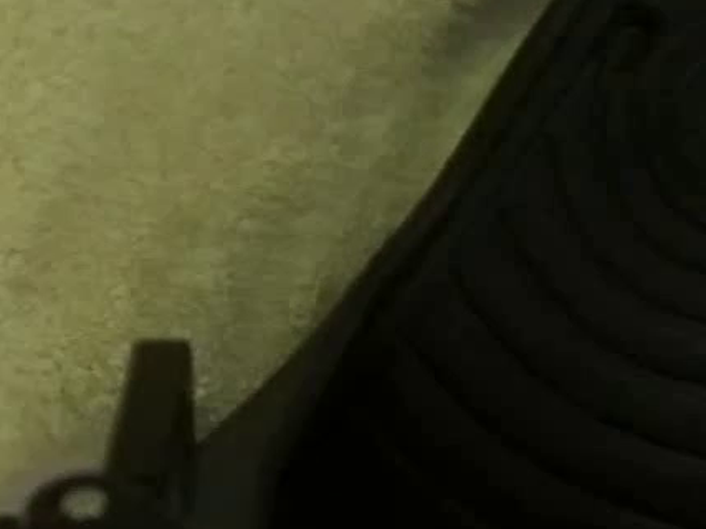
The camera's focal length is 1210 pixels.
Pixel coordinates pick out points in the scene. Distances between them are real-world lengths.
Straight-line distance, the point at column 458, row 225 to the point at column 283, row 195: 1.5 inches.
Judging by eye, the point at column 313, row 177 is 9.2 inches from the camera.
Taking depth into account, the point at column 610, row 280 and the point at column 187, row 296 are 3.1 inches apart.
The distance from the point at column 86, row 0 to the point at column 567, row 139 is 3.4 inches.
